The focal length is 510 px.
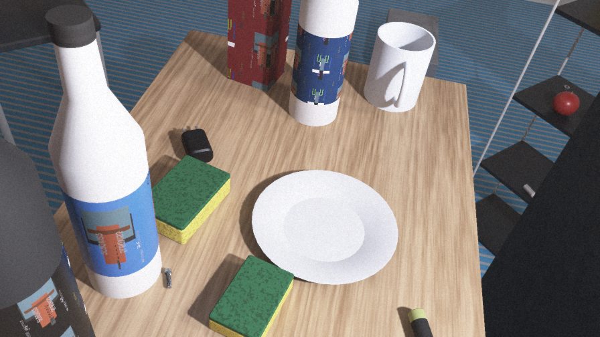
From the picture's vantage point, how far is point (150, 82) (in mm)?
2357

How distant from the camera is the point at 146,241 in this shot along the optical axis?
0.49 meters

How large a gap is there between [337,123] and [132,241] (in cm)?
39.7

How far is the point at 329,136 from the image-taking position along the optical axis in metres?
0.76

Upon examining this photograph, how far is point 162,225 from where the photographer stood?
0.58 meters

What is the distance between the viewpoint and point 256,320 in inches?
19.74

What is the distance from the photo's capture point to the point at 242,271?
54.0cm

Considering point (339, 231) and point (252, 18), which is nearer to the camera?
point (339, 231)

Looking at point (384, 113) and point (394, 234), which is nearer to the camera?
point (394, 234)

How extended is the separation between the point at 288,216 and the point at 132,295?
7.93 inches

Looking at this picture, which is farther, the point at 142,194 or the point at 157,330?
the point at 157,330

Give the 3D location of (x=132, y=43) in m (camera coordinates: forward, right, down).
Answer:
(2.579, -0.849, -0.638)

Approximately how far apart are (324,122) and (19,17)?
4.972 ft

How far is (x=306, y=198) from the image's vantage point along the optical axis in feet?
2.15

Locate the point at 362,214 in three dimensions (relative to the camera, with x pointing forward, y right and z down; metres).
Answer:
(0.642, 0.079, 0.059)

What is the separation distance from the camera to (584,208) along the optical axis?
837 millimetres

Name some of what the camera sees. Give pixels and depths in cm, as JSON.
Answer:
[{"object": "plug", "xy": [197, 144], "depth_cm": 67.3}, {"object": "sponge", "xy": [188, 197], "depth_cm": 59.7}, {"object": "bottle", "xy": [101, 164], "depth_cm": 40.2}]

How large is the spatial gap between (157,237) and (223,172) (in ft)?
0.45
